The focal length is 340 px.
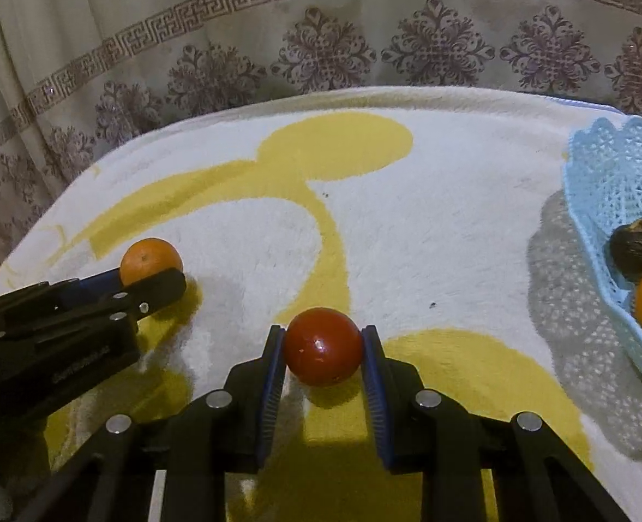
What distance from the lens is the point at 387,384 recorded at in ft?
0.269

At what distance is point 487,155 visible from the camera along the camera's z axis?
230mm

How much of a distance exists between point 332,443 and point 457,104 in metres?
0.315

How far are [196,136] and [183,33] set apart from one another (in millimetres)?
182

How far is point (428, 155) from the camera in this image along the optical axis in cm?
25.0

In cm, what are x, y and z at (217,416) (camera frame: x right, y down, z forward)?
(-2.4, 3.6, 6.8)

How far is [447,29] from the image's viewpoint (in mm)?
310

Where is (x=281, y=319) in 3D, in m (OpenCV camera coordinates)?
(-0.021, 0.031, 0.179)

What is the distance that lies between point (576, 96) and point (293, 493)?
0.522 meters

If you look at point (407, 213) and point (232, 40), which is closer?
point (407, 213)

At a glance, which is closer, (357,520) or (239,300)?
(357,520)

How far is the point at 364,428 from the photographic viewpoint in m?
0.130

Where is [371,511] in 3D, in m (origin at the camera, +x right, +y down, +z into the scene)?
(0.020, 0.098, 0.104)

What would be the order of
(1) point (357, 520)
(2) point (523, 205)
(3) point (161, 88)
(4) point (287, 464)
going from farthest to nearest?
(3) point (161, 88)
(2) point (523, 205)
(4) point (287, 464)
(1) point (357, 520)

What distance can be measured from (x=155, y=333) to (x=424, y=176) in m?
0.213

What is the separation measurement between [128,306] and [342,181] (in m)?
0.175

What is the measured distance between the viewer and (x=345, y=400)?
0.141 m

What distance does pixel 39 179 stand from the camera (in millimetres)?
566

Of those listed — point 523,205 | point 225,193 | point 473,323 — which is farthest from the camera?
point 225,193

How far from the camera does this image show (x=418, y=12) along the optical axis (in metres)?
0.301

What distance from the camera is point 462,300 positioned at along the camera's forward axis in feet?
0.522

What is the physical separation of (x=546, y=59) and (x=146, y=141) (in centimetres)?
55.0

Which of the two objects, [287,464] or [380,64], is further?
[380,64]
